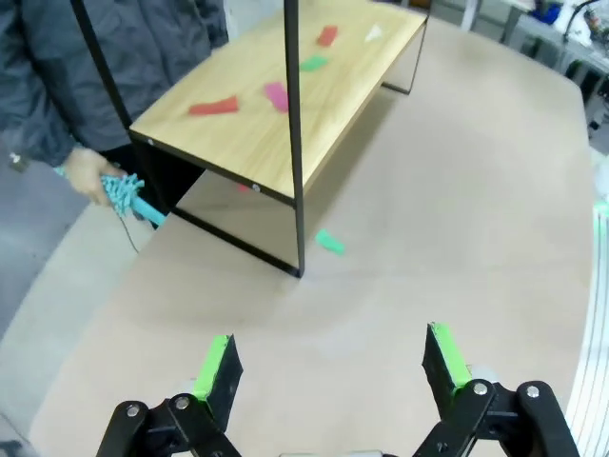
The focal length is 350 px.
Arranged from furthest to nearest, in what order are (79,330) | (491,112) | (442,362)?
(79,330) > (491,112) > (442,362)

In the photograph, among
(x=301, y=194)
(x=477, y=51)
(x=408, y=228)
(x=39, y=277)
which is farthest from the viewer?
(x=39, y=277)

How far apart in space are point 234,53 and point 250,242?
235mm

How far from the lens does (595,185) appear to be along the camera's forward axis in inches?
25.44

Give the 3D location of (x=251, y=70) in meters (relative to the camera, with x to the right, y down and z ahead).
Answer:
(-0.063, -0.181, 0.350)

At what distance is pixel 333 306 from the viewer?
1.275 ft

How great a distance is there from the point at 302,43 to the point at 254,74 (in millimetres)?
85

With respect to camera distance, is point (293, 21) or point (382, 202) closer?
point (293, 21)

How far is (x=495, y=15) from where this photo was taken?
231.7 cm

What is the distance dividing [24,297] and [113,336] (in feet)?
4.940

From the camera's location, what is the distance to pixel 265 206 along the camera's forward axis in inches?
17.96

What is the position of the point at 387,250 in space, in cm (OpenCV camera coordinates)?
(9.8, 2.0, 42.3)

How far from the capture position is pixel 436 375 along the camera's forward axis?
4.57 inches

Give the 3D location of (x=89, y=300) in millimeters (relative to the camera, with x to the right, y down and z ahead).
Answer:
(-957, 287, 1284)

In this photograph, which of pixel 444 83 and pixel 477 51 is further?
pixel 477 51

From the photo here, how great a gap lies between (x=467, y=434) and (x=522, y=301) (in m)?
0.396

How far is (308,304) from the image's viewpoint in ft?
1.280

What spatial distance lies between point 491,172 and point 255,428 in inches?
19.10

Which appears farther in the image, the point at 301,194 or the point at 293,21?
the point at 301,194

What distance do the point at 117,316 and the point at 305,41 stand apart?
413 mm

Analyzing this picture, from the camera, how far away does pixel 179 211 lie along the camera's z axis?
1.467ft

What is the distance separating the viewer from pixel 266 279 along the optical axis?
40.5cm

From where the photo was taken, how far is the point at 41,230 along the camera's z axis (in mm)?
1414
